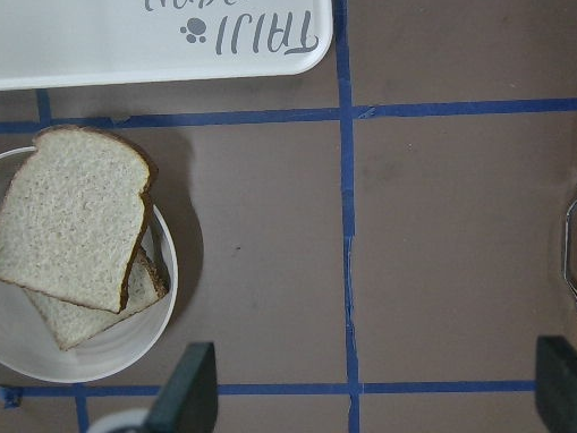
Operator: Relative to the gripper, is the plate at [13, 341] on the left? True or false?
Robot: true
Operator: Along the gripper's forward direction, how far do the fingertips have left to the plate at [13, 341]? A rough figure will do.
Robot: 11 inches
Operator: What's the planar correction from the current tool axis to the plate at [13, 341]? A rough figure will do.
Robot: 11 inches left, 5 inches down
